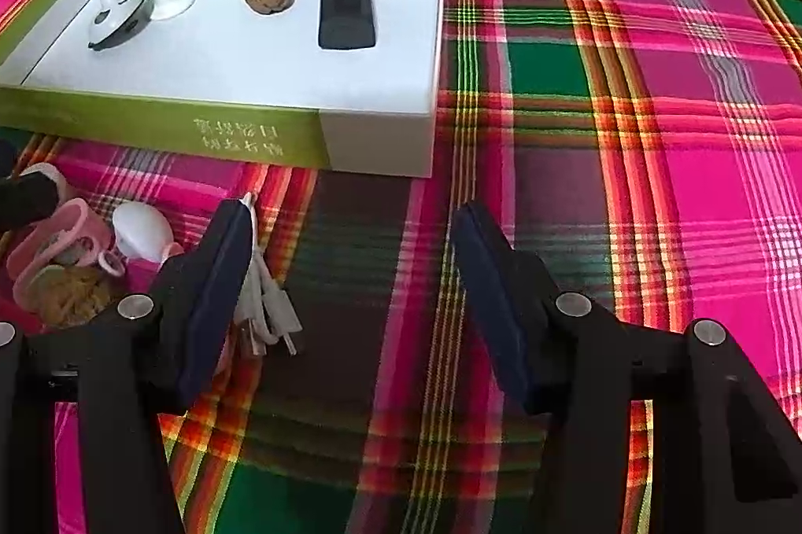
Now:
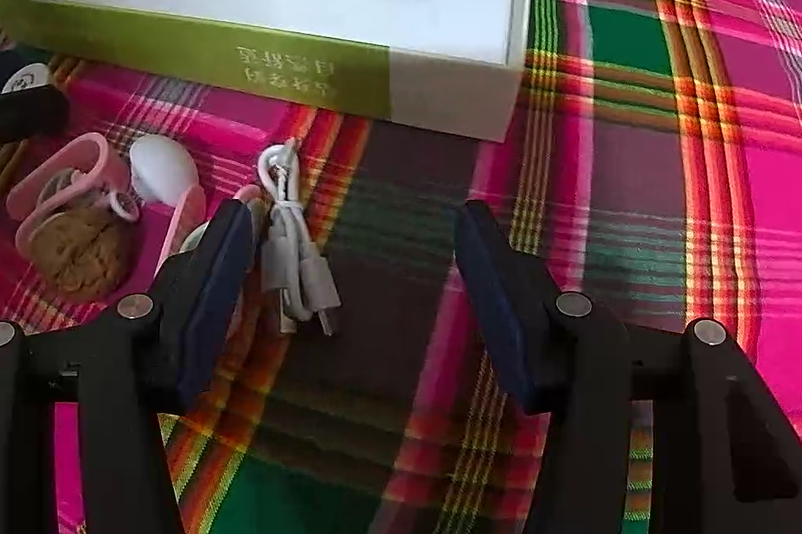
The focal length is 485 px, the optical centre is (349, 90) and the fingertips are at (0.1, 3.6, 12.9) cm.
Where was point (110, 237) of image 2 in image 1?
[103, 291]
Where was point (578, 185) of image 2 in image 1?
[502, 207]
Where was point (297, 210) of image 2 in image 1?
[258, 253]
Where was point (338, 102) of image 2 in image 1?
[285, 158]
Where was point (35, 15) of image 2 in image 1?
[12, 100]
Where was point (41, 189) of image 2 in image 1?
[36, 253]
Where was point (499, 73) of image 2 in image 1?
[418, 120]
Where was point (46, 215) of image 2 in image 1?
[40, 267]
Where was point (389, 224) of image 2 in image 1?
[337, 258]
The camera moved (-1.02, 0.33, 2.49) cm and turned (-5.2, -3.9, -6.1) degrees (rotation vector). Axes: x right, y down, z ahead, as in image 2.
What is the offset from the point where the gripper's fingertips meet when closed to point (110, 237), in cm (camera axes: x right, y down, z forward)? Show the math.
Match in image 1: (103, 291)
Lens distortion: too large to triangulate
Depth by eye ≈ 12.6 cm
Right of the camera ≈ -7.0 cm
Down from the camera ≈ 4.3 cm
Offset = (right, down, depth) - fingertips = (-7.0, 4.3, 12.6) - (0.1, 3.6, 12.9) = (-7.1, 0.7, -0.3) cm
Between the fingers? no
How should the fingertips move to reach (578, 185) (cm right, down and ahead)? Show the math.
Match in image 1: (502, 207)
Lens distortion: too large to triangulate
Depth by eye ≈ 14.0 cm
Right of the camera ≈ 7.3 cm
Down from the camera ≈ 3.1 cm
Offset = (right, down, depth) - fingertips = (7.3, 3.1, 14.0) - (0.1, 3.6, 12.9) = (7.2, -0.5, 1.1) cm
Between the fingers? no
